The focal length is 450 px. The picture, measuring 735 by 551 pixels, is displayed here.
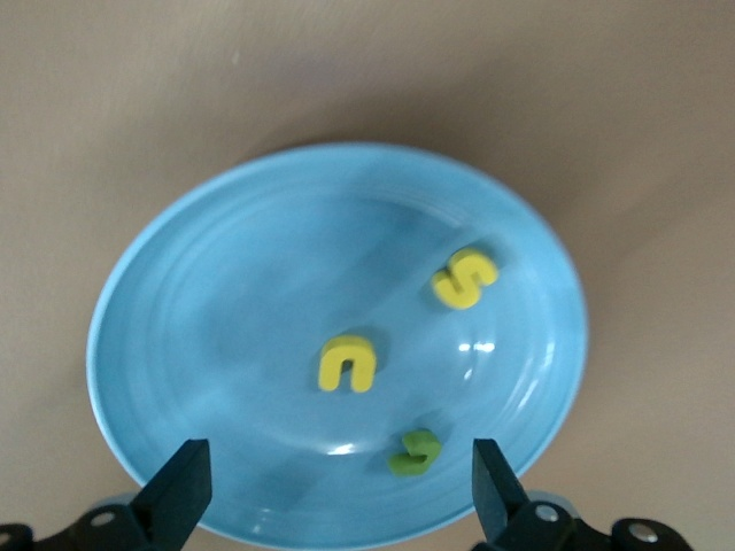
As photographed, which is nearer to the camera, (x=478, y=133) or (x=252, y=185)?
(x=252, y=185)

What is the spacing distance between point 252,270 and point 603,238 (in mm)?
150

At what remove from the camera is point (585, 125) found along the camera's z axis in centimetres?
17.1

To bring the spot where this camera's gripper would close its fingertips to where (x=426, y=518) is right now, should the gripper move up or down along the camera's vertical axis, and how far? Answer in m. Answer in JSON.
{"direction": "down", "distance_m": 0.057}

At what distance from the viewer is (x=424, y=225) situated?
17.1cm

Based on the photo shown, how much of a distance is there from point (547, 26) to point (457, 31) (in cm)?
3.3

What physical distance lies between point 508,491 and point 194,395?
0.441 ft

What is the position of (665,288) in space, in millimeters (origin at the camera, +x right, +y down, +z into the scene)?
(139, 4, 209)

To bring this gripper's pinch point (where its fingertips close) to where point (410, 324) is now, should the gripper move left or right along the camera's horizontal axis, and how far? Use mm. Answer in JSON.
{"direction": "right", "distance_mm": 27}

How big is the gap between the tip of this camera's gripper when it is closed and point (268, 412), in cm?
5.1

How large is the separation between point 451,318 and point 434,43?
0.349ft

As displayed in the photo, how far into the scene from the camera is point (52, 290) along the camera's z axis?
0.170m

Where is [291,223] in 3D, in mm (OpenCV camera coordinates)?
(-30, -21, 165)

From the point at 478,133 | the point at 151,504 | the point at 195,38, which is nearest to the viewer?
the point at 151,504

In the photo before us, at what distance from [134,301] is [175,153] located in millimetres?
55

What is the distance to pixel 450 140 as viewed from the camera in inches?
6.56

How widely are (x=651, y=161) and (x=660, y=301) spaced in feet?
0.232

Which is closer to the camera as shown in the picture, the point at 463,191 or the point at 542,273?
the point at 463,191

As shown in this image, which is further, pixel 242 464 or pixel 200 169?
pixel 242 464

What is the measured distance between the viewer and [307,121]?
157 mm

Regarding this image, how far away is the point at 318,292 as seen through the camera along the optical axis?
180 millimetres

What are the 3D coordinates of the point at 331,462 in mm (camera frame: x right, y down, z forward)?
(-19, 88, 216)

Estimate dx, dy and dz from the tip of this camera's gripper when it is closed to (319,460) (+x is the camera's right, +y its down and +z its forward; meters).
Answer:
(-0.014, 0.025, 0.050)

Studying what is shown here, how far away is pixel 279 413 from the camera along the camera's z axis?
0.661 ft

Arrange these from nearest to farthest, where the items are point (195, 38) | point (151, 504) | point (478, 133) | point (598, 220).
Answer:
point (151, 504)
point (195, 38)
point (478, 133)
point (598, 220)

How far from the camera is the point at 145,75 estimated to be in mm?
145

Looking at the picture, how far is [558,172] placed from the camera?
178 mm
